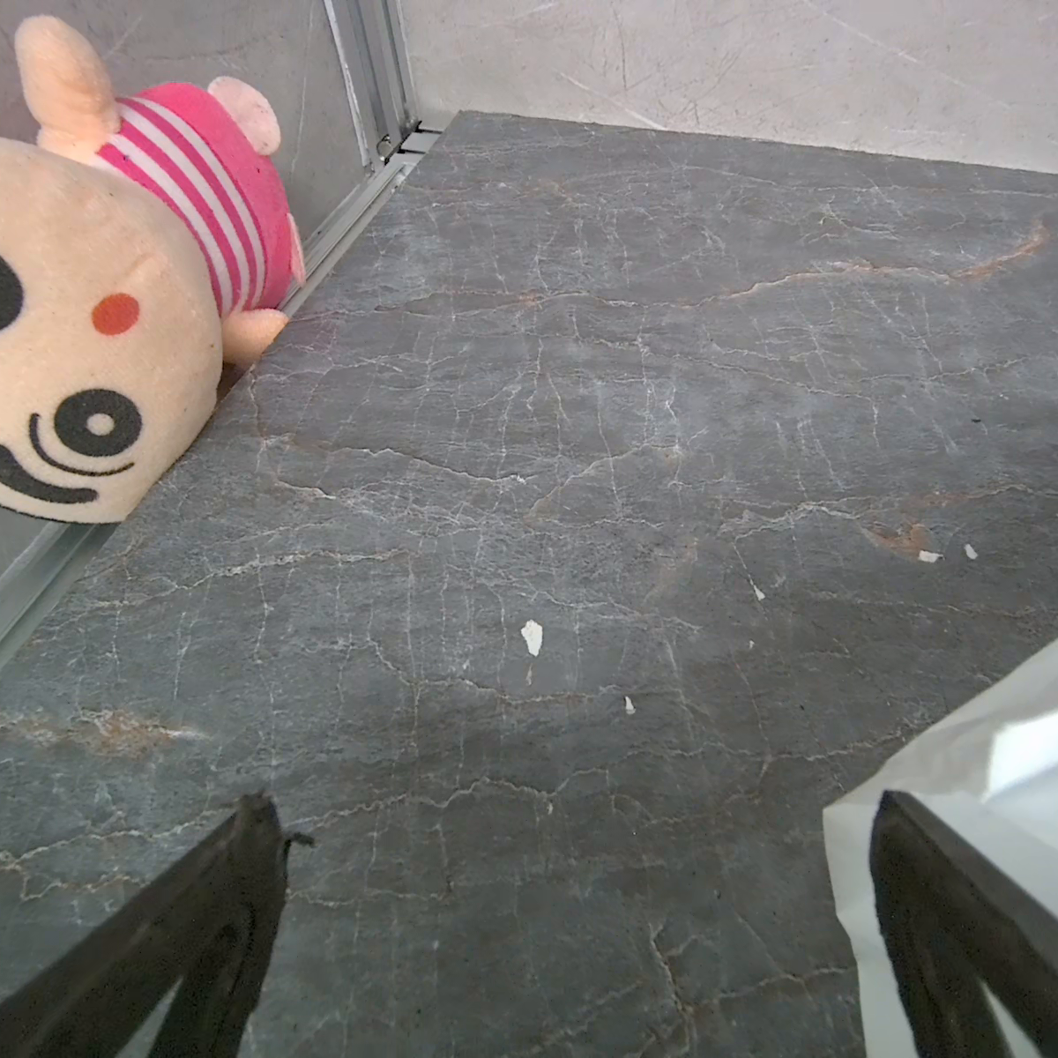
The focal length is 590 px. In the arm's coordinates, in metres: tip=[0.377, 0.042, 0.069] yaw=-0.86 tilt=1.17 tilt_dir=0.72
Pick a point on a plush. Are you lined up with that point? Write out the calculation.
Plush: at (0, 302)
Where the gripper would land if lowered vertically: (581, 904)
Offset right in the image ≈ -0.162 m
Offset up in the image ≈ 0.123 m
Image right, in the arm's axes = (cos(yaw), sin(yaw)) = (cos(-0.86), sin(-0.86)) = (0.652, -0.758)
Image up, in the arm's axes = (-sin(yaw), cos(yaw)) = (0.758, 0.652)
Move = offset right × image right + offset up × image up = -0.162 × (0.652, -0.758) + 0.123 × (0.758, 0.652) = (-0.012, 0.203) m
Target = tip + move = (0.377, 0.042) + (-0.012, 0.203) = (0.365, 0.245) m
Distance to move = √((-0.012)² + 0.203²) = 0.203 m
Lined up (within 0.02 m)? 0.203 ≥ 0.02, so no
